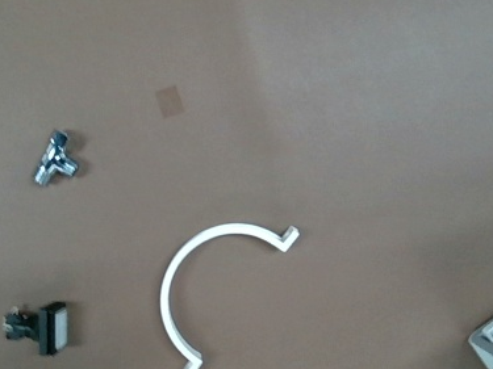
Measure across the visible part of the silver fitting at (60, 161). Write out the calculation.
True span ≈ 3.7 cm
Edge pixels: (43, 154), (77, 169)
Span in the image = √((77 - 43)² + (169 - 154)²) = 37 px
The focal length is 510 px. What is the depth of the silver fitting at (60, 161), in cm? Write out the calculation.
Distance from the camera = focal length × true span / span in the image = 510 × 3.7 / 37 = 51.0 cm
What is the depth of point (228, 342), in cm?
56.4
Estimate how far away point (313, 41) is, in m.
0.545
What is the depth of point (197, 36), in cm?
53.7
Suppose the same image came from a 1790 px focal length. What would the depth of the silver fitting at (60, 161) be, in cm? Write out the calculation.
Distance from the camera = focal length × true span / span in the image = 1790 × 3.7 / 37 = 179.0 cm
